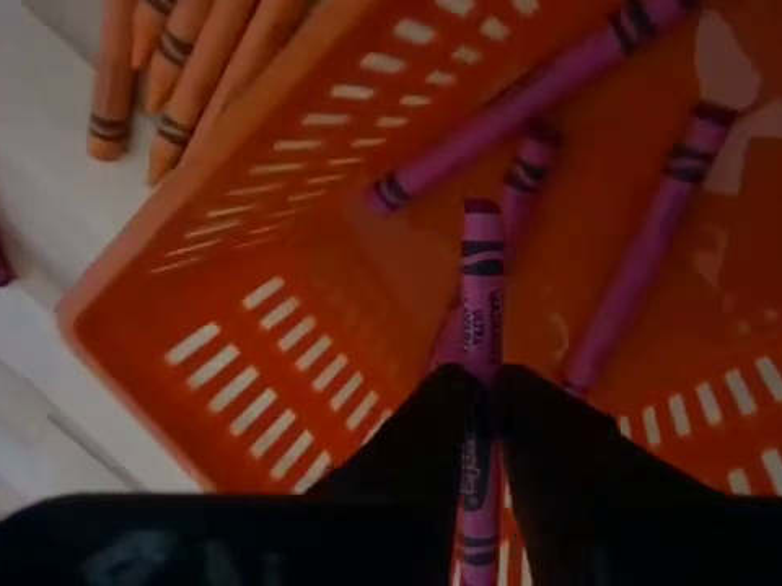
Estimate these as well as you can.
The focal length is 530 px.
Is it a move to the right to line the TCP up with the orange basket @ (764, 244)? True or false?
true
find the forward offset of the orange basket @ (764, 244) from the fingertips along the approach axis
approximately 0.017 m
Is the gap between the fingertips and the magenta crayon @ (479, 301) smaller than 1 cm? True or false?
false
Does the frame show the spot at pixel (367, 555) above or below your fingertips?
below
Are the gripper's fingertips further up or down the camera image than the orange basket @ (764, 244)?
down
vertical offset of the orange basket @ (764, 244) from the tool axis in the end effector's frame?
up by 0.027 m
